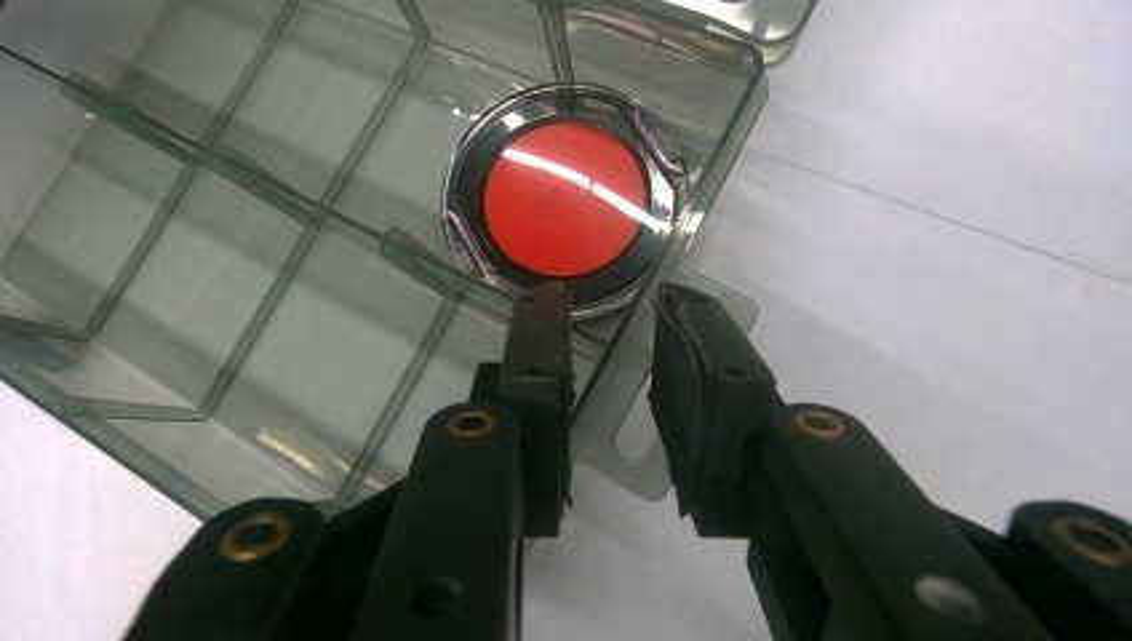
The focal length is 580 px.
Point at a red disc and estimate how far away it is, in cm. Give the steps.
Location: (564, 190)
Opposite edges: (484, 200), (644, 200)
Apparent size = 644 - 484 = 160 px
True size: about 3.9 cm
Depth = focal length * true size / apparent size = 580 * 3.9 / 160 = 14.1 cm
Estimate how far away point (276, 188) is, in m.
0.167
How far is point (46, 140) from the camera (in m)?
0.187
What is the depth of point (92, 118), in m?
0.185
